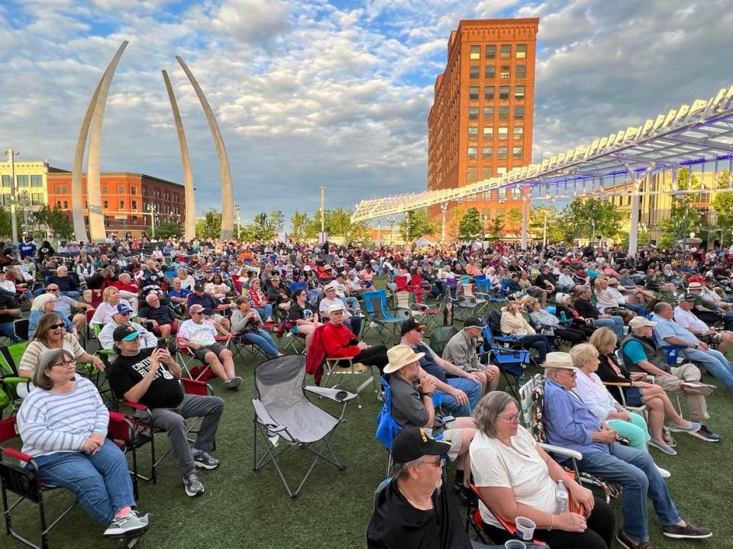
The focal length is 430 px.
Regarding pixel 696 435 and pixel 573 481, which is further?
pixel 696 435

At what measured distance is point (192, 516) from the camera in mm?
3320

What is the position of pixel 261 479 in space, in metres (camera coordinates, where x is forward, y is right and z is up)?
(3.86, -0.93, -1.82)

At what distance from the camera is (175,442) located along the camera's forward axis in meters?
3.61

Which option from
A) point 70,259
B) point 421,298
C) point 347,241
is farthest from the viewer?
point 347,241

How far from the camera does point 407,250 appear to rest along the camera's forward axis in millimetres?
26203

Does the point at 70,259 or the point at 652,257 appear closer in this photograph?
the point at 70,259

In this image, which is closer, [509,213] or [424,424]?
[424,424]

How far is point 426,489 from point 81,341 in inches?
304

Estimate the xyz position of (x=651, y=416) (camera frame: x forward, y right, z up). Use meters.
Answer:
(4.49, 2.95, -1.47)

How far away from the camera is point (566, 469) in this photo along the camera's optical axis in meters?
3.13

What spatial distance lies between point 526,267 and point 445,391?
13939 mm

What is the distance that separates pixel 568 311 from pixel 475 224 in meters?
51.3

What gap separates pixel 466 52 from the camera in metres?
71.6

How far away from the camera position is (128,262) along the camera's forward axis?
16.4 meters

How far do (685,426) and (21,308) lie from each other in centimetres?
1321

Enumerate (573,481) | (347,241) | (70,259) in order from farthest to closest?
(347,241) > (70,259) > (573,481)

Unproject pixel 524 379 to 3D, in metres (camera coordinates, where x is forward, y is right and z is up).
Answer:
(6.60, 2.41, -1.60)

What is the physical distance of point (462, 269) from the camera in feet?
54.1

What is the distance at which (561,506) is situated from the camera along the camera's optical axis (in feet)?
8.52

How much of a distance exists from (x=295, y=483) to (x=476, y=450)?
1.95m

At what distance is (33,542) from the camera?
3.01m

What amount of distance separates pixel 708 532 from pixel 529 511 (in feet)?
5.57
